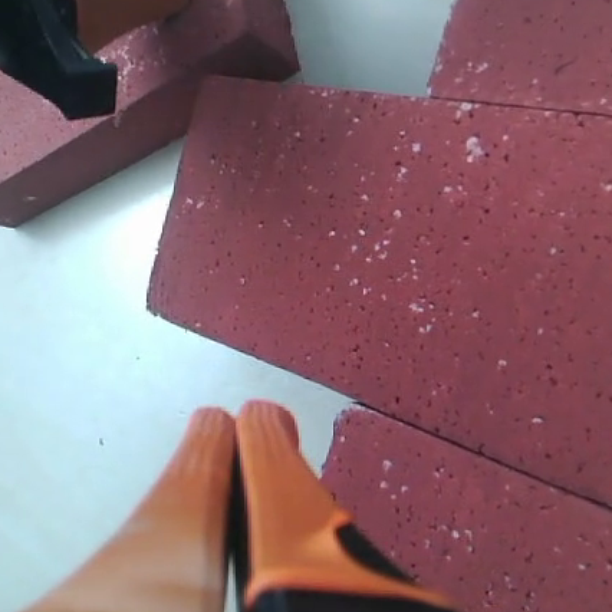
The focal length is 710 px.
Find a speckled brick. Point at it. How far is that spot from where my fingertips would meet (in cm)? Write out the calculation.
Where the fingertips would meet: at (238, 458), depth ≈ 12.0 cm
Speckled brick: at (481, 270), depth ≈ 24.7 cm
Ahead = object depth − fingertip depth = 24.7 − 12.0 = 12.7 cm
Right of the fingertips ≈ 8.4 cm
Down from the fingertips ≈ -3.2 cm
Straight-line distance = √(ahead² + right² + down²) = √(12.7² + 8.4² + (-3.2)²) = 15.6 cm
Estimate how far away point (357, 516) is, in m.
0.261
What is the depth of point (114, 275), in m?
0.425
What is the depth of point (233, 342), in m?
0.305
